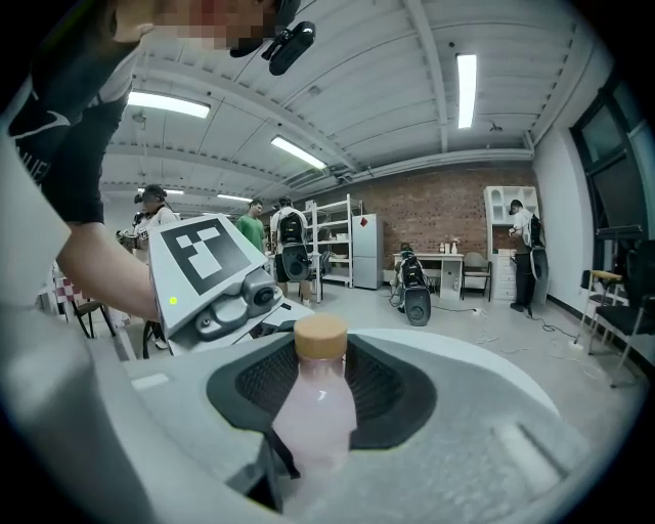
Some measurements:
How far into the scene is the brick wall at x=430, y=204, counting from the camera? about 2.63 metres
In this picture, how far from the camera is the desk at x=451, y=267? about 2.26 metres
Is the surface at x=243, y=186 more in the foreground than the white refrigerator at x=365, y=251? no
